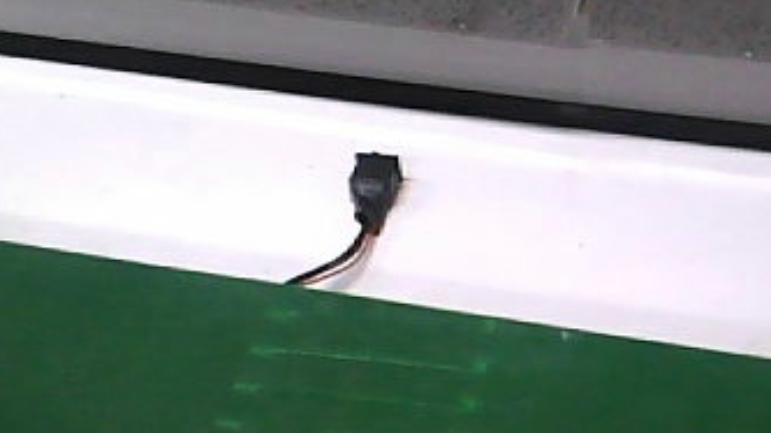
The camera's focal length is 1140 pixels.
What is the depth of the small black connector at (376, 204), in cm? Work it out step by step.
Actual size ≈ 3.8 cm
Edges: (376, 153), (376, 235)
Size in pixels = 235 - 153 = 82 px
Depth = focal length · actual size / size in pixels = 1140 · 3.8 / 82 = 52.8 cm
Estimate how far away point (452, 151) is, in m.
0.54
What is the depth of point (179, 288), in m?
0.40
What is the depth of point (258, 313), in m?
0.39
